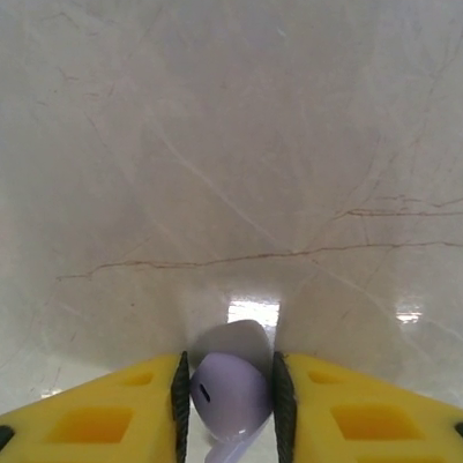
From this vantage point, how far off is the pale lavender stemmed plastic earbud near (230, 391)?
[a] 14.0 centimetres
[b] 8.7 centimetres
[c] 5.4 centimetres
[b] 8.7 centimetres
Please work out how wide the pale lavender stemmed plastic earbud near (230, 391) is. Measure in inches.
0.5 inches.
